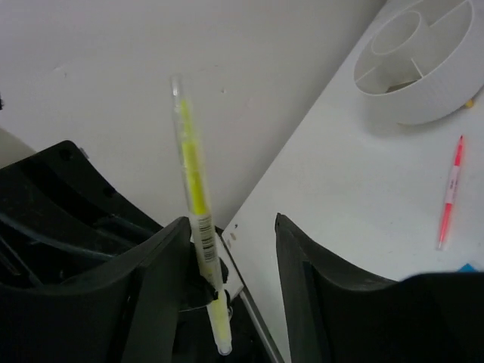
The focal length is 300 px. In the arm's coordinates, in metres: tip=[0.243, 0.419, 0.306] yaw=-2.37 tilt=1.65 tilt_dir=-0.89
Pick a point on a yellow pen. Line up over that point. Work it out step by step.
Yellow pen: at (190, 153)
Spot straight below the gripper: (461, 347)
Offset right in the image ≈ 0.026 m, ignoring height (the point only appears left of the landing spot because of the viewpoint)
Offset up in the image ≈ -0.007 m, ignoring height (the point only appears above the landing spot because of the viewpoint)
Image right, in the arm's axes = (cos(yaw), sin(yaw)) = (cos(-2.37), sin(-2.37)) = (-0.717, -0.697)
Image up, in the arm's axes = (-sin(yaw), cos(yaw)) = (0.697, -0.717)
Move = offset right × image right + offset up × image up = 0.026 × (-0.717, -0.697) + (-0.007) × (0.697, -0.717) = (-0.024, -0.013) m
New position = tip + move = (0.243, 0.419) + (-0.024, -0.013) = (0.219, 0.406) m
Distance to move = √((-0.024)² + (-0.013)²) = 0.027 m
Already lined up (within 0.02 m)? 0.027 ≥ 0.02, so no
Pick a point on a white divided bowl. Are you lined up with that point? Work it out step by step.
White divided bowl: at (419, 68)
Spot straight below the gripper: (461, 347)
Offset right in the image ≈ 0.126 m, ignoring height (the point only appears left of the landing spot because of the viewpoint)
Offset up in the image ≈ 0.260 m
Image right, in the arm's axes = (cos(yaw), sin(yaw)) = (cos(-2.37), sin(-2.37)) = (-0.717, -0.697)
Image up, in the arm's axes = (-sin(yaw), cos(yaw)) = (0.697, -0.717)
Move = offset right × image right + offset up × image up = 0.126 × (-0.717, -0.697) + 0.260 × (0.697, -0.717) = (0.091, -0.274) m
New position = tip + move = (0.243, 0.419) + (0.091, -0.274) = (0.334, 0.145) m
Distance to move = √(0.091² + (-0.274)²) = 0.289 m
Lined up (within 0.02 m)? 0.289 ≥ 0.02, so no
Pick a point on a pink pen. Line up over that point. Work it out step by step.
Pink pen: at (456, 169)
Spot straight below the gripper: (461, 347)
Offset right in the image ≈ 0.088 m
Offset up in the image ≈ 0.167 m
Image right, in the arm's axes = (cos(yaw), sin(yaw)) = (cos(-2.37), sin(-2.37)) = (-0.717, -0.697)
Image up, in the arm's axes = (-sin(yaw), cos(yaw)) = (0.697, -0.717)
Move = offset right × image right + offset up × image up = 0.088 × (-0.717, -0.697) + 0.167 × (0.697, -0.717) = (0.053, -0.181) m
New position = tip + move = (0.243, 0.419) + (0.053, -0.181) = (0.296, 0.238) m
Distance to move = √(0.053² + (-0.181)²) = 0.189 m
Already lined up (within 0.02 m)? 0.189 ≥ 0.02, so no
